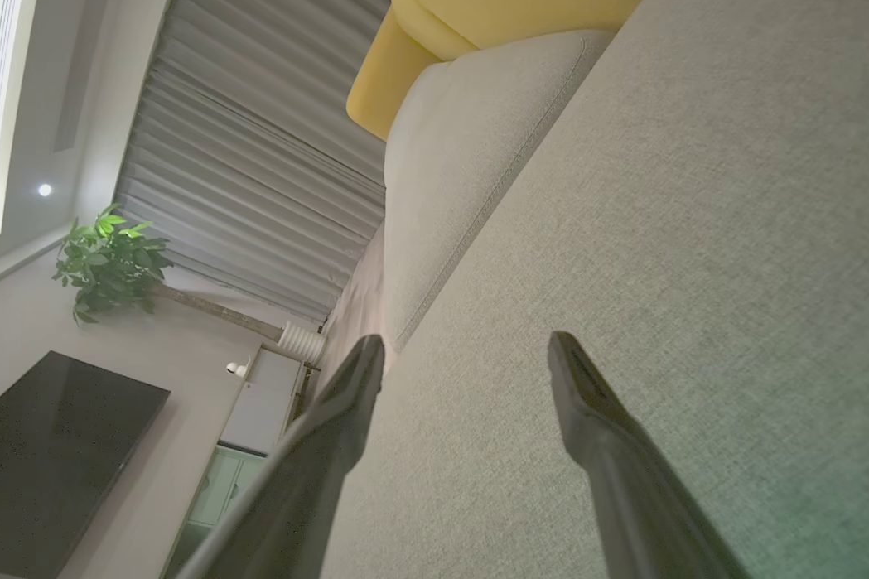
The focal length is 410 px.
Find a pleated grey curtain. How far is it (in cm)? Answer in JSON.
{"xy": [261, 165], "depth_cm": 342.2}
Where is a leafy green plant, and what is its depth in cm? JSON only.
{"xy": [108, 260], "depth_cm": 298.1}
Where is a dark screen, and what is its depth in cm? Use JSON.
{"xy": [30, 455], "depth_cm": 192.5}
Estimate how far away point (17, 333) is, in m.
2.405
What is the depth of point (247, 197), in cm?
352.7
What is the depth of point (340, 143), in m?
3.433
